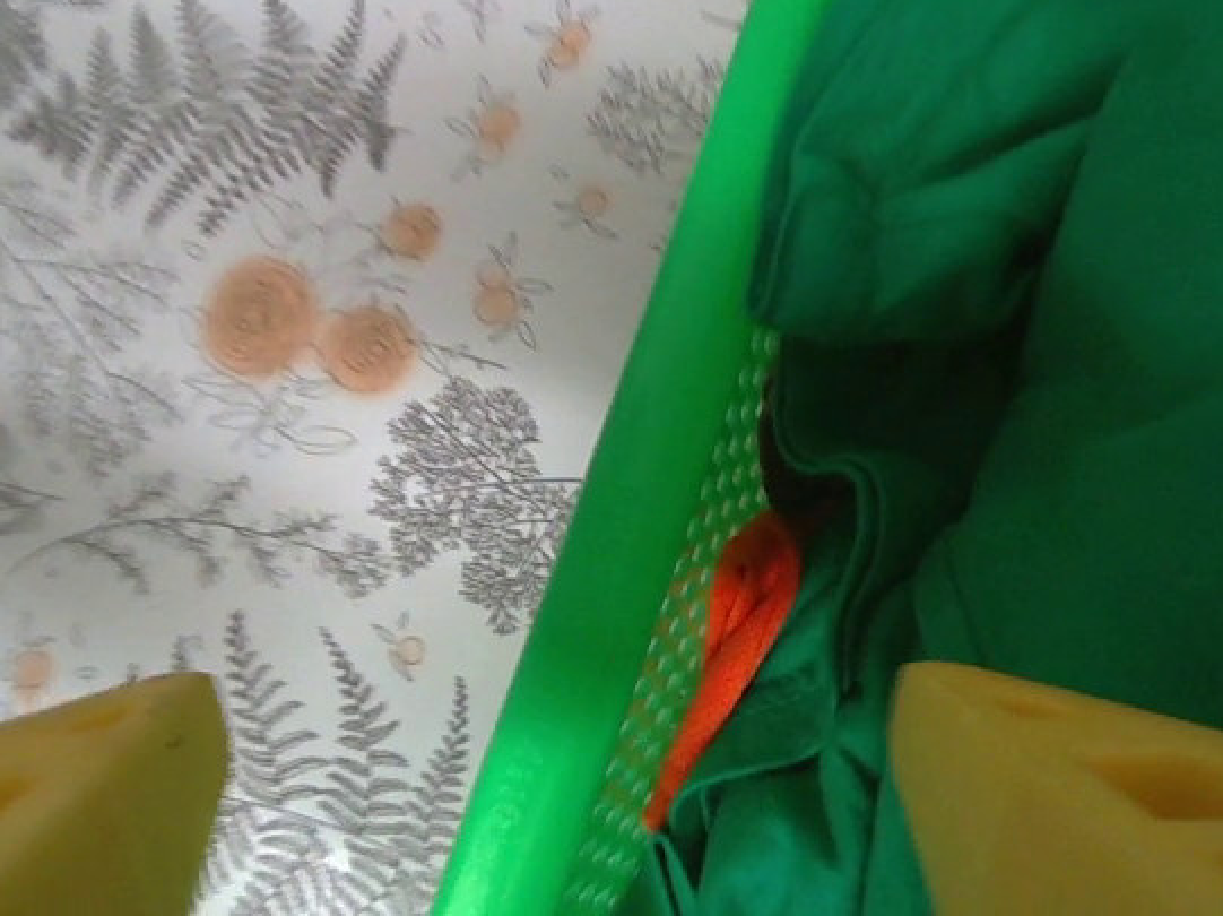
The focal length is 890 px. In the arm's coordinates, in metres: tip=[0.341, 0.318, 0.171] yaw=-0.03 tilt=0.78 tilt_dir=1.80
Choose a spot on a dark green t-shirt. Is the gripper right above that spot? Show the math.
Dark green t-shirt: at (1041, 283)
Going straight down, the gripper lands at: (642, 687)
Error right in the picture ≈ 0.071 m
Error up in the picture ≈ 0.063 m
Picture right, in the arm's axes = (cos(yaw), sin(yaw)) = (cos(-0.03), sin(-0.03)) = (1.000, -0.030)
Picture up, in the arm's axes = (-sin(yaw), cos(yaw)) = (0.030, 1.000)
Move = error right × picture right + error up × picture up = 0.071 × (1.000, -0.030) + 0.063 × (0.030, 1.000) = (0.073, 0.061) m
Target = tip + move = (0.341, 0.318) + (0.073, 0.061) = (0.414, 0.379) m
Length of the move = √(0.073² + 0.061²) = 0.095 m
Lined up (within 0.02 m)? 0.095 ≥ 0.02, so no
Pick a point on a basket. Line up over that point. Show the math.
Basket: at (661, 464)
Going straight down, the gripper lands at: (642, 687)
Error right in the picture ≈ 0.006 m
Error up in the picture ≈ 0.035 m
Picture right, in the arm's axes = (cos(yaw), sin(yaw)) = (cos(-0.03), sin(-0.03)) = (1.000, -0.030)
Picture up, in the arm's axes = (-sin(yaw), cos(yaw)) = (0.030, 1.000)
Move = error right × picture right + error up × picture up = 0.006 × (1.000, -0.030) + 0.035 × (0.030, 1.000) = (0.007, 0.035) m
Target = tip + move = (0.341, 0.318) + (0.007, 0.035) = (0.348, 0.353) m
Length of the move = √(0.007² + 0.035²) = 0.036 m
Already lined up (within 0.02 m)? 0.036 ≥ 0.02, so no
